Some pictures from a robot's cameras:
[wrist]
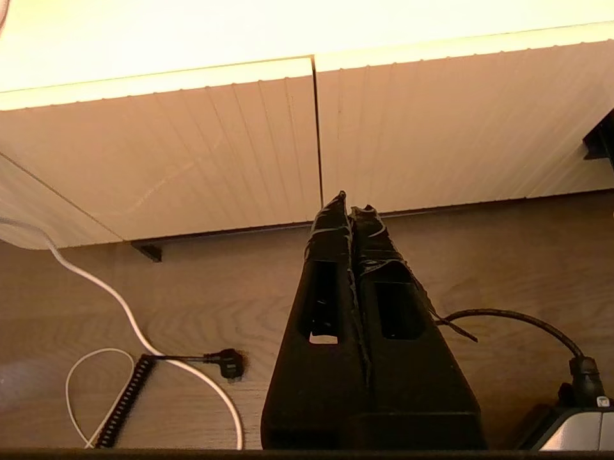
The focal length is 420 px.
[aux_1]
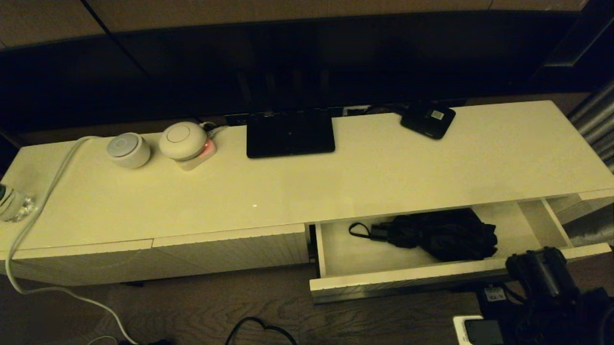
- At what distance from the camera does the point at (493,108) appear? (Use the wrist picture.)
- 38.4 centimeters.
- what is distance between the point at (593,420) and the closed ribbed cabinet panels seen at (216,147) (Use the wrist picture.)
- 46.5 centimeters.
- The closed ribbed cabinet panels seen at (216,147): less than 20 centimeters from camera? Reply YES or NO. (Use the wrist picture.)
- NO.
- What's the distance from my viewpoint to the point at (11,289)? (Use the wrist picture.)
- 67.5 centimeters.
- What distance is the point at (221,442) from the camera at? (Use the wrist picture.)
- 62.2 centimeters.
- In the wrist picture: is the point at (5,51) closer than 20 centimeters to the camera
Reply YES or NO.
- NO.
